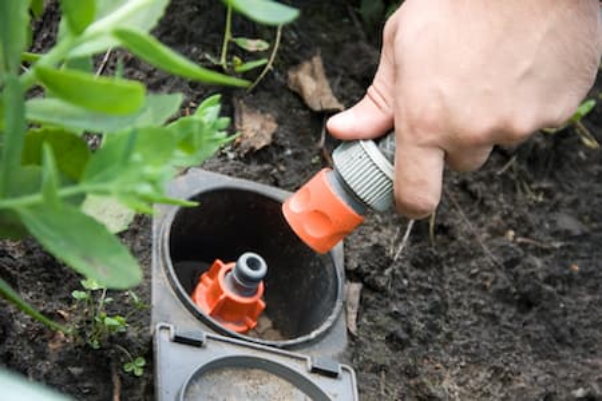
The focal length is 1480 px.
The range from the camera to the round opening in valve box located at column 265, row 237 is 80 cm.
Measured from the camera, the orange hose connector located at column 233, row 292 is 77 cm away.
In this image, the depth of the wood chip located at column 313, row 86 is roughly 83 cm.
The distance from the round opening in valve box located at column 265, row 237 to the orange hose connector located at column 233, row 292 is 5 cm.
